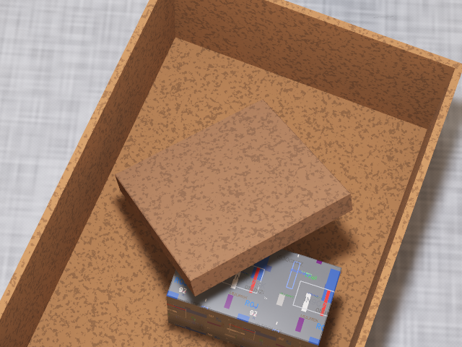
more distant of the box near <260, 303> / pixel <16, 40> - Pixel <16, 40>.
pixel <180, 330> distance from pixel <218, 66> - 25.1 cm.
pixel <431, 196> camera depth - 99.4 cm.
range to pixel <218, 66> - 103.4 cm.
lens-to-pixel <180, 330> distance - 93.7 cm.
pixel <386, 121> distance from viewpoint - 101.8 cm.
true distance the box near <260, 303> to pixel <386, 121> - 24.3 cm.
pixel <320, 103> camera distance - 102.3 cm.
